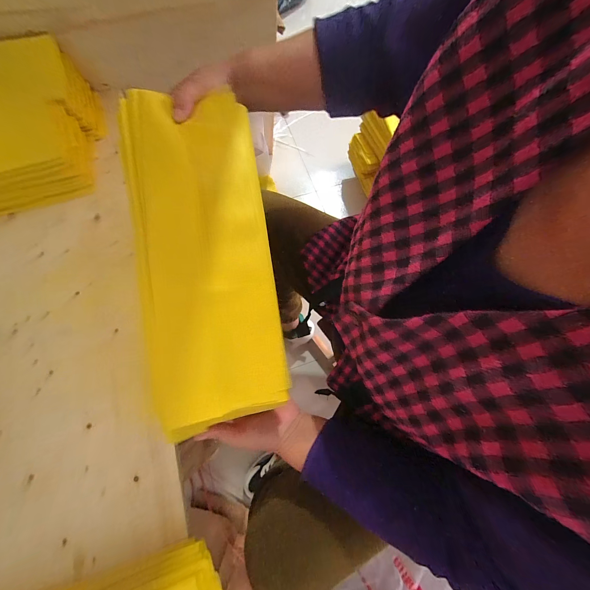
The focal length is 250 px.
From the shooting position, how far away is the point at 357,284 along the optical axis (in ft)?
0.787

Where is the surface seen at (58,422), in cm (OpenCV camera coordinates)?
(-35.4, 19.0, 37.7)

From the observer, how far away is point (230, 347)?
27.1cm

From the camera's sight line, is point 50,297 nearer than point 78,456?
No

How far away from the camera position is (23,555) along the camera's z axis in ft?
1.100

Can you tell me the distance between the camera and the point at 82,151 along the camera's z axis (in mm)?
457

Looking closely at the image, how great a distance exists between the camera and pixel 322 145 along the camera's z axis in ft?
3.424

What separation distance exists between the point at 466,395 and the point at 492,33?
0.717 feet

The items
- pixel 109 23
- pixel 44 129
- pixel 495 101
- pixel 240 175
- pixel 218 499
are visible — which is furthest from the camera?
pixel 218 499

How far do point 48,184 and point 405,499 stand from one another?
71.5cm

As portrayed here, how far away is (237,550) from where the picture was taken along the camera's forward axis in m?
0.639

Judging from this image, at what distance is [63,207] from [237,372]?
512mm

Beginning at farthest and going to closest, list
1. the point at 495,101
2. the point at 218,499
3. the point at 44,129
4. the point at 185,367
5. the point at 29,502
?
the point at 218,499, the point at 44,129, the point at 29,502, the point at 185,367, the point at 495,101

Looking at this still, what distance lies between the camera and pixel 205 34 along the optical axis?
0.524 metres

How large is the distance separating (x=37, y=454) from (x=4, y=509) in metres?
0.073

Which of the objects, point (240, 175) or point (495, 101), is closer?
point (495, 101)

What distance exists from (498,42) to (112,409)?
0.560 m

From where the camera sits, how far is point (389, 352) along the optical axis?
8.30 inches

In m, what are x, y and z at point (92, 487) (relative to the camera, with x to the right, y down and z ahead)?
(-0.282, 0.268, 0.353)

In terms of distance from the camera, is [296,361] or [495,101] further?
[296,361]

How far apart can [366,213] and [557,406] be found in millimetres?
181

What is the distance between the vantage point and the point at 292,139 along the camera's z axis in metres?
1.051

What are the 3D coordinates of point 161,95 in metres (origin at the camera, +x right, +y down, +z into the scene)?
(-0.151, -0.226, 0.286)
